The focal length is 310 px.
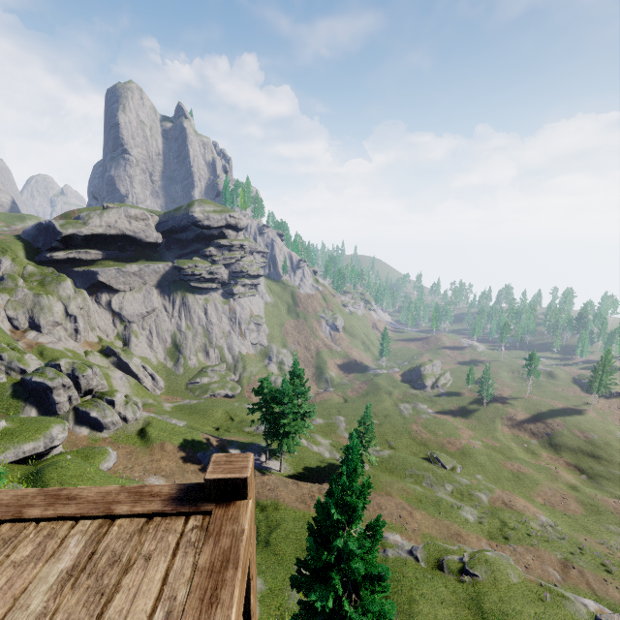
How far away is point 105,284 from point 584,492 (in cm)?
9593

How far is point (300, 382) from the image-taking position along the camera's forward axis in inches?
1734

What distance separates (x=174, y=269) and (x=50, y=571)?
274 feet

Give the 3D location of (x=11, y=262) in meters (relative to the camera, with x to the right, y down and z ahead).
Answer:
(-58.33, -9.36, 60.50)

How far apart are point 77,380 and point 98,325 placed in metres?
32.5

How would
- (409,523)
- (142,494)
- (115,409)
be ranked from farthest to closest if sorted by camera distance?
(115,409)
(409,523)
(142,494)

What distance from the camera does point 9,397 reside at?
36.1 meters

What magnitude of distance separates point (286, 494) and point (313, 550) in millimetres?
25893

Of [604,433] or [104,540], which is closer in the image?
[104,540]

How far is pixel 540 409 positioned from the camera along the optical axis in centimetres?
7219

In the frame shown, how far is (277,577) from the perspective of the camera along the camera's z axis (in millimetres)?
23062

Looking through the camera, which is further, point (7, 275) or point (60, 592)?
point (7, 275)

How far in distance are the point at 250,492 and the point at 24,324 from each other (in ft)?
234

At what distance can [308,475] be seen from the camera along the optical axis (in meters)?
42.1

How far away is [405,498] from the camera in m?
39.1

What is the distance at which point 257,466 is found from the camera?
131 feet

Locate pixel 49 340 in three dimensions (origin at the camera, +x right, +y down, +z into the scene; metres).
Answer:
(-45.55, 5.34, 54.28)

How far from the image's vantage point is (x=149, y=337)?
71375 mm

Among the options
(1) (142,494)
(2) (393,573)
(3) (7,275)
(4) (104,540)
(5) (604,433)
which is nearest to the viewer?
(4) (104,540)

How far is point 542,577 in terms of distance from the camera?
1191 inches

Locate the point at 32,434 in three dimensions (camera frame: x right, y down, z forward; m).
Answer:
(-23.33, 10.47, 26.06)

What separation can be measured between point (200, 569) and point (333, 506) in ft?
40.5
